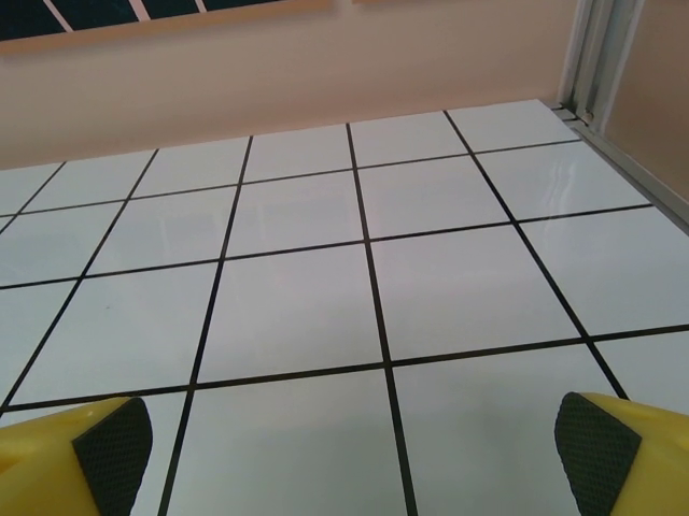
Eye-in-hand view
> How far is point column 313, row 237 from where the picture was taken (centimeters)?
30 cm
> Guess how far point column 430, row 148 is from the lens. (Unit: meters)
0.38 m
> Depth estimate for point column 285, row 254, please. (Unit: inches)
11 in
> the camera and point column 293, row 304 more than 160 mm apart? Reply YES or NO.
YES
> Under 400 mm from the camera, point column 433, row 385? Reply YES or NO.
YES
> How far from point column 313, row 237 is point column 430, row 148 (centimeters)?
15 cm
